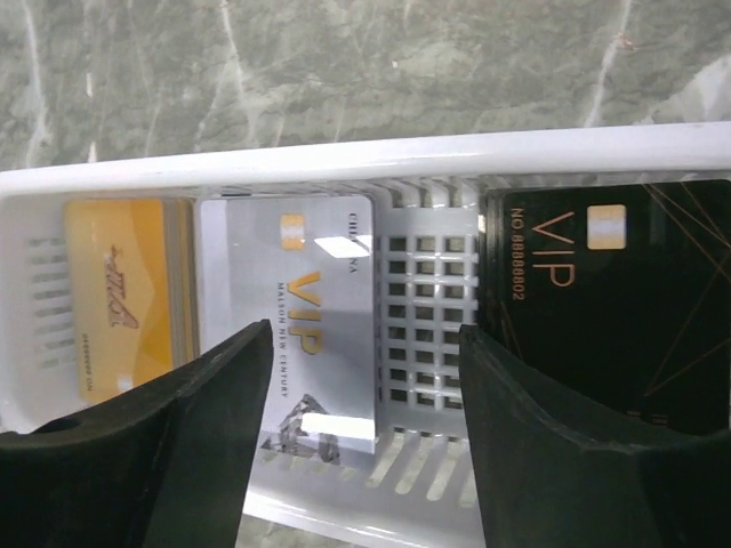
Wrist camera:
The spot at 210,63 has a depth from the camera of 19 cm.
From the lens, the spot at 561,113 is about 14 cm away.
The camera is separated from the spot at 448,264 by 16 cm.
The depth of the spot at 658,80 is 13 cm.
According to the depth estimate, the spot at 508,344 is 14 cm from the camera.
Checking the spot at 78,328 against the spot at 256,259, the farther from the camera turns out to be the spot at 78,328.
